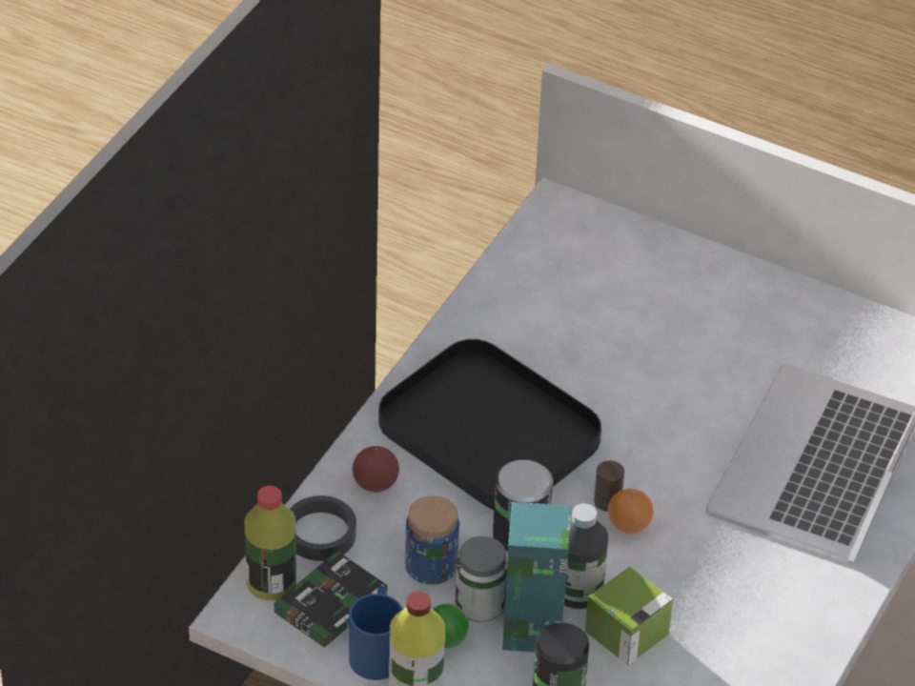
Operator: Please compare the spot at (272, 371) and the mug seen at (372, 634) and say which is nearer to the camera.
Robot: the mug seen at (372, 634)
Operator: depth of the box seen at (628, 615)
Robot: 385 centimetres
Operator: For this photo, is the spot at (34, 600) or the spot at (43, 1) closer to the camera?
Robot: the spot at (34, 600)
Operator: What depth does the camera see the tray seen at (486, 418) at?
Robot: 418 centimetres
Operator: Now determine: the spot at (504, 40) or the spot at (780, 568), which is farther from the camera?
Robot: the spot at (504, 40)
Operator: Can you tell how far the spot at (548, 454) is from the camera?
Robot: 414 centimetres
